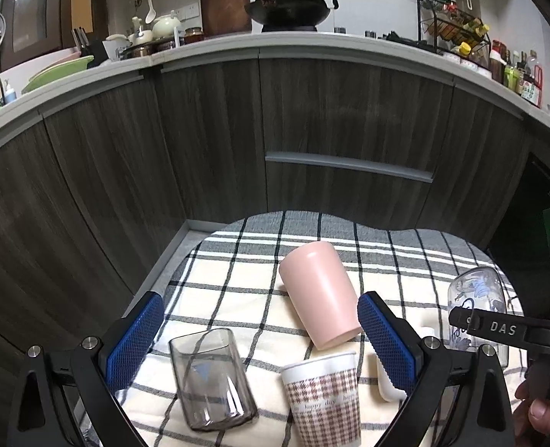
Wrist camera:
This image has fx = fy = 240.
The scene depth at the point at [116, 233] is 60.8 cm.
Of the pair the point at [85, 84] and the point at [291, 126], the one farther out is the point at [291, 126].
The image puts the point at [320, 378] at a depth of 15.6 cm.
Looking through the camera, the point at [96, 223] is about 52.3 cm away.
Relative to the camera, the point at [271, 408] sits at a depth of 18.2 cm.
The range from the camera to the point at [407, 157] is 65.8 cm.
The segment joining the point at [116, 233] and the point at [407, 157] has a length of 95.7 cm.
